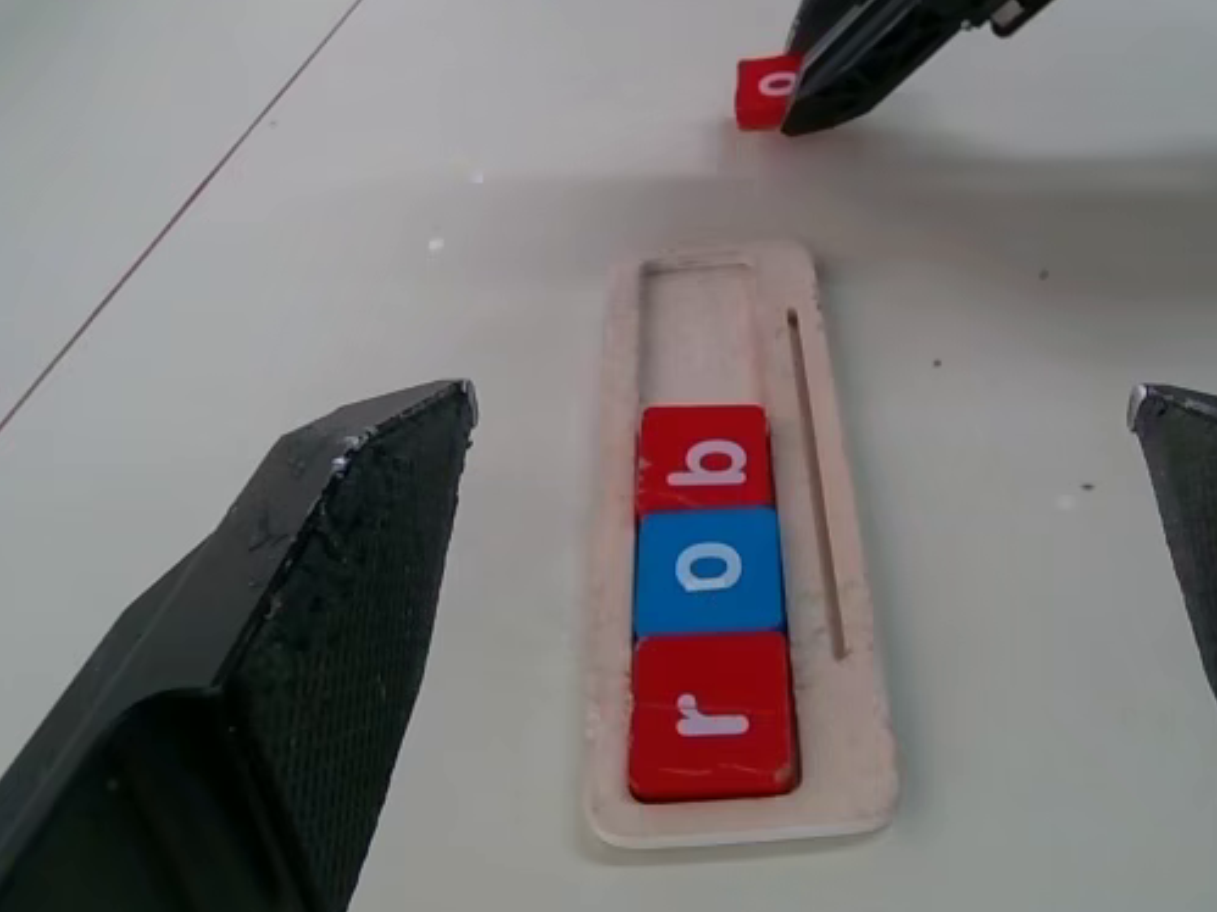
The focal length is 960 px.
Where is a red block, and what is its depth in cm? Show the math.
Location: (708, 693)
Endpoints: (707, 635), (714, 798)
Apparent span = sqrt((714 - 707)**2 + (798 - 635)**2) = 163 px
Real span ~ 3.0 cm
Depth = focal length * real span / apparent span = 960 * 3.0 / 163 = 17.7 cm
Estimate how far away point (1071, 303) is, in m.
0.261
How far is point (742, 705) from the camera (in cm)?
17.8
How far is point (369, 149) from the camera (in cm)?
33.2
